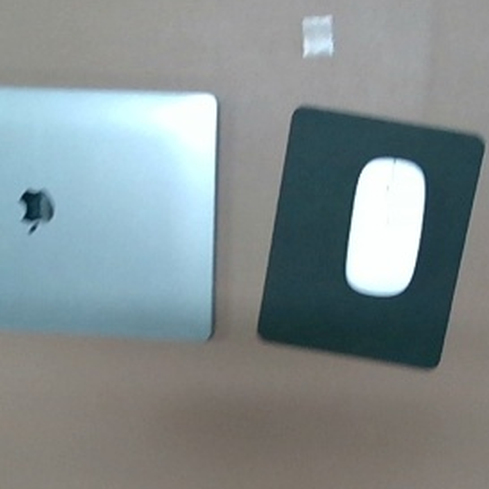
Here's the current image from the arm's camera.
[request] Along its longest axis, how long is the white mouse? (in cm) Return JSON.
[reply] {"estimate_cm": 12}
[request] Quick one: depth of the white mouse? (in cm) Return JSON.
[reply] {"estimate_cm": 60}
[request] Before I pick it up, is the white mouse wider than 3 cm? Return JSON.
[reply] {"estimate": true}
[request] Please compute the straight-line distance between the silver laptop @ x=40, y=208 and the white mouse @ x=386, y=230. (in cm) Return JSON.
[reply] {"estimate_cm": 30}
